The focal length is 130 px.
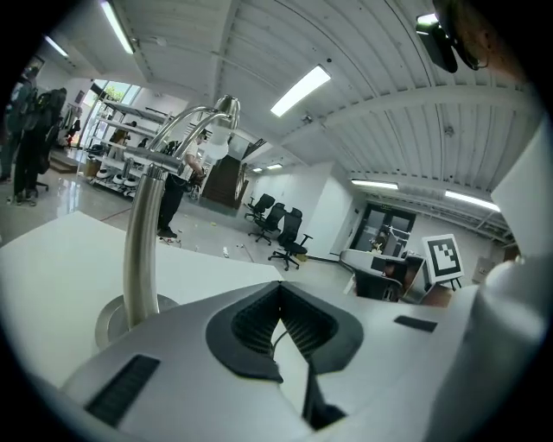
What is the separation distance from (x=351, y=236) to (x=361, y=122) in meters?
3.761

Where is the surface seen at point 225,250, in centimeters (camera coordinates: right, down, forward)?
(-87.5, 53.3, 208.9)

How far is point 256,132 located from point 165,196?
2.629 metres

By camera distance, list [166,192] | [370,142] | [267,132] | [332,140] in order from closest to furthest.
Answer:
[166,192] < [370,142] < [332,140] < [267,132]

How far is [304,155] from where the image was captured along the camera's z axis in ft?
12.226

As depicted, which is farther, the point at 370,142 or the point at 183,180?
the point at 370,142

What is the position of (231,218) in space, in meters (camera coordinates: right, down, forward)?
(-1.432, -0.018, 3.957)

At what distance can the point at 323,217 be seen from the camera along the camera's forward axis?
347.1 centimetres

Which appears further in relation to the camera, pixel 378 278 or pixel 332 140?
pixel 332 140

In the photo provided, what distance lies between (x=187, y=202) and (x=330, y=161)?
4.120 metres

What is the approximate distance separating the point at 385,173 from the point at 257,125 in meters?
3.404

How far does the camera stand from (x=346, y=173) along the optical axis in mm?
3487

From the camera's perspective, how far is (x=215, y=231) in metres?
2.660

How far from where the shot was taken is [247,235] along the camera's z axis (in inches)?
132.00

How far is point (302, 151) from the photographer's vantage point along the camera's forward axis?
348.9 cm

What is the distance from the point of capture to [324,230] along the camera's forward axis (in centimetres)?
361.0

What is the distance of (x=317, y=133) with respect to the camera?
2450 mm

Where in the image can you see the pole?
(143, 242)
